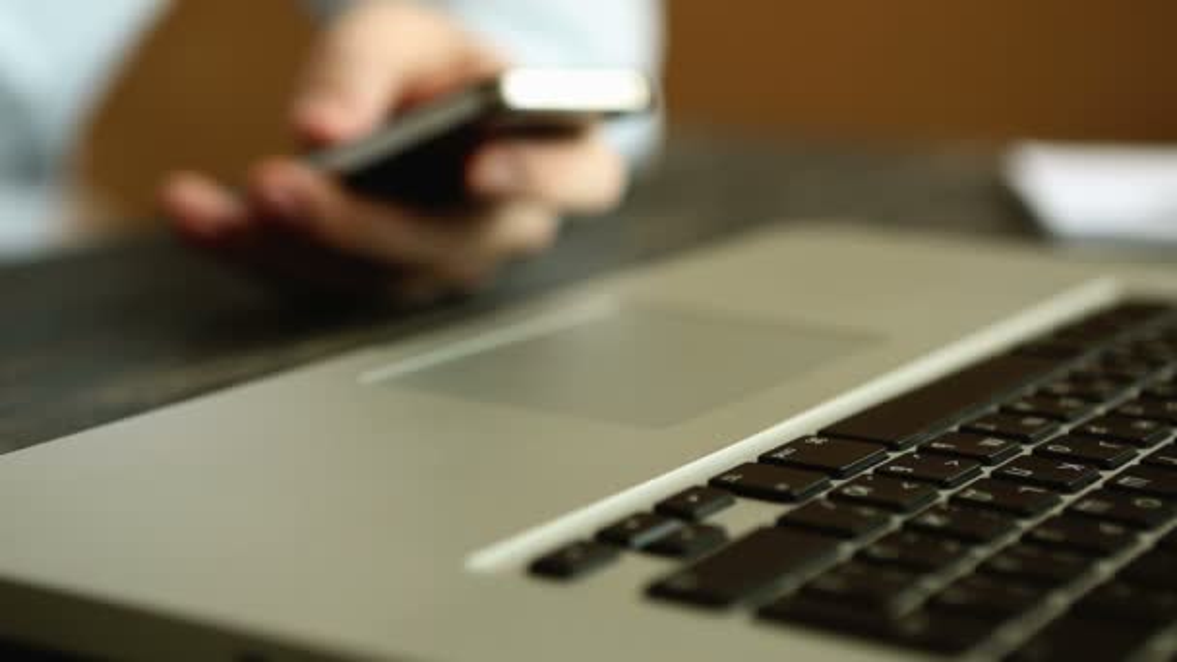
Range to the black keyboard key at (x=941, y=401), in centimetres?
In this image, the depth of the black keyboard key at (x=941, y=401) is roughly 56.7cm.
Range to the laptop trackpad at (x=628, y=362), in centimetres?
In this image, the depth of the laptop trackpad at (x=628, y=362) is roughly 62.5cm.
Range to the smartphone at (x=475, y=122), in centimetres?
In this image, the depth of the smartphone at (x=475, y=122) is roughly 68.1cm.
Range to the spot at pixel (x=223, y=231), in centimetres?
In this image, the depth of the spot at pixel (x=223, y=231) is roughly 74.0cm.
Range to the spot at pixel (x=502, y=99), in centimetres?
In this image, the depth of the spot at pixel (x=502, y=99) is roughly 66.9cm.
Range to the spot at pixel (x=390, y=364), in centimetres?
In this image, the depth of the spot at pixel (x=390, y=364) is roughly 61.9cm.
